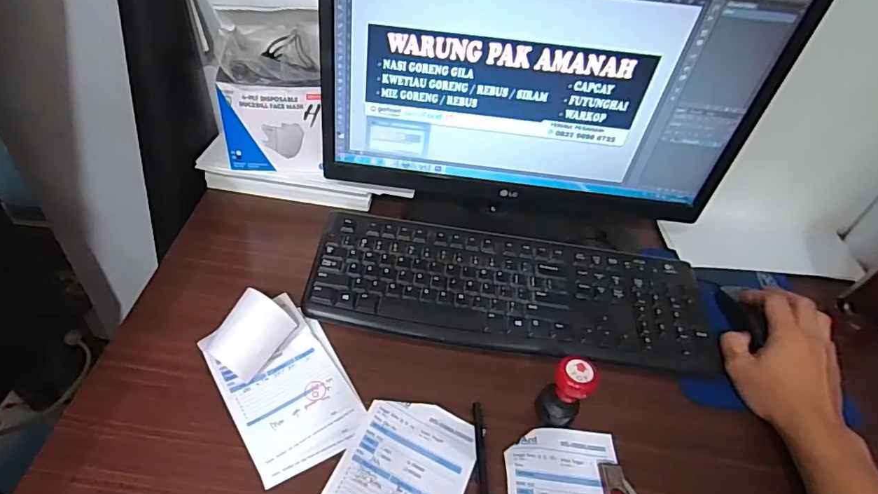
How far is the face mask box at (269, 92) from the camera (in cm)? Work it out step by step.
Endpoints: (269, 10), (269, 172)
Physical size ≈ 19.5 cm
Apparent size = 172 − 10 = 162 px
Focal length ≈ 490 px
Distance from the camera = focal length × physical size ÷ apparent size = 490 × 19.5 ÷ 162 = 59.0 cm
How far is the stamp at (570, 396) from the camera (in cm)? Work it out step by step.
Endpoints: (586, 359), (543, 426)
Physical size ≈ 7.2 cm
Apparent size = √((586 − 543)² + (426 − 359)²) = 80 px
Distance from the camera = focal length × physical size ÷ apparent size = 490 × 7.2 ÷ 80 = 44.1 cm
